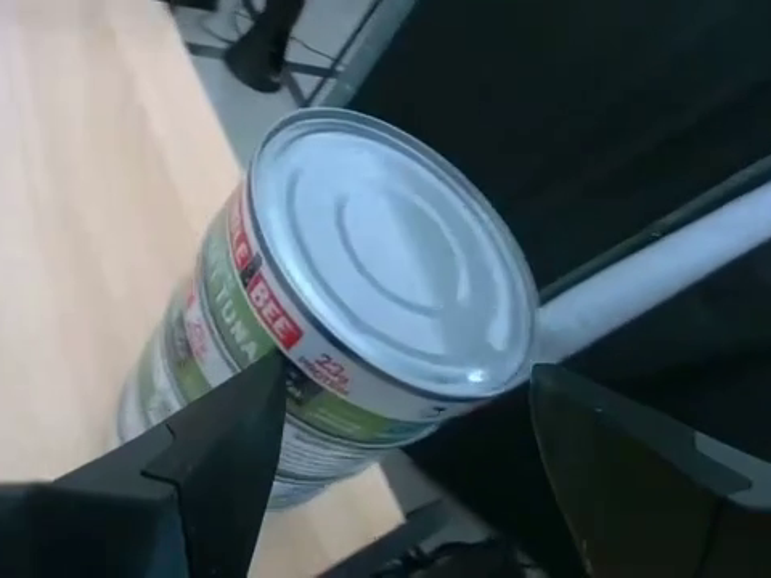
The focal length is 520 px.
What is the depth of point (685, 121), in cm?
85.0
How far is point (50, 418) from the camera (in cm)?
20.6
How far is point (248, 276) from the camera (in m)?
0.11
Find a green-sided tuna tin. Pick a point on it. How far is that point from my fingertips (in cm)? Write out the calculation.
Where the fingertips would meet: pixel (416, 382), depth ≈ 10.9 cm
Green-sided tuna tin: pixel (368, 273), depth ≈ 11.4 cm
Ahead = object depth - fingertip depth = 11.4 - 10.9 = 0.5 cm
Right of the fingertips ≈ -1.0 cm
Down from the fingertips ≈ -2.3 cm
Distance = sqrt(ahead^2 + right^2 + down^2) = sqrt(0.5^2 + (-1.0)^2 + (-2.3)^2) = 2.6 cm
